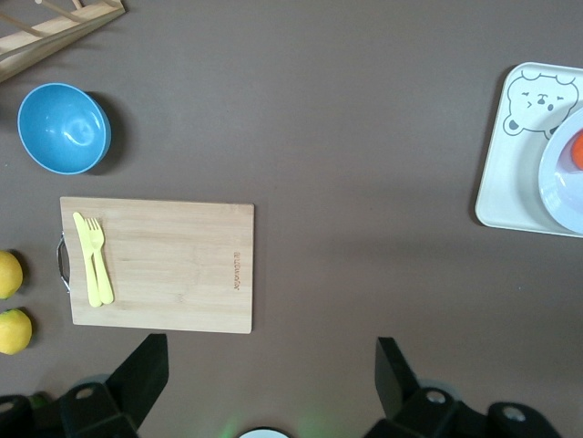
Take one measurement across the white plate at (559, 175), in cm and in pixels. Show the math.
Actual span ≈ 16.5 cm
Opposite edges: (560, 125), (560, 224)
Span in pixels = 224 − 125 = 99 px
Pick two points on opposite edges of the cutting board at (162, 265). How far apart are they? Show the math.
Actual span ≈ 32.5 cm
Opposite edges: (69, 261), (252, 269)
Span in pixels = √((252 − 69)² + (269 − 261)²) = 183 px
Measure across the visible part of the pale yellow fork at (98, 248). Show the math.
Actual span ≈ 15.6 cm
Opposite edges: (93, 218), (109, 303)
Span in pixels = √((109 − 93)² + (303 − 218)²) = 86 px
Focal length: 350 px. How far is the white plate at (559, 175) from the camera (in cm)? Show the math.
Depth = focal length × actual span / span in pixels = 350 × 16.5 / 99 = 58.3 cm
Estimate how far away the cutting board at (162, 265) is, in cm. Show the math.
Depth = focal length × actual span / span in pixels = 350 × 32.5 / 183 = 62.2 cm
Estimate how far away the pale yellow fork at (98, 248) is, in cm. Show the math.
Depth = focal length × actual span / span in pixels = 350 × 15.6 / 86 = 63.5 cm
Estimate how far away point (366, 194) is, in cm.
60.4
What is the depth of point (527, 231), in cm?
61.0
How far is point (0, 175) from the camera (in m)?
0.60
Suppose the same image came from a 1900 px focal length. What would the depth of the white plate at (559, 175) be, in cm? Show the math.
Depth = focal length × actual span / span in pixels = 1900 × 16.5 / 99 = 316.7 cm
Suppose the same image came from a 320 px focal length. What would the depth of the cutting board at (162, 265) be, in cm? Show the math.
Depth = focal length × actual span / span in pixels = 320 × 32.5 / 183 = 56.8 cm
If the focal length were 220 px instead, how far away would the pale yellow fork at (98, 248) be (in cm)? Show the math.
Depth = focal length × actual span / span in pixels = 220 × 15.6 / 86 = 39.9 cm
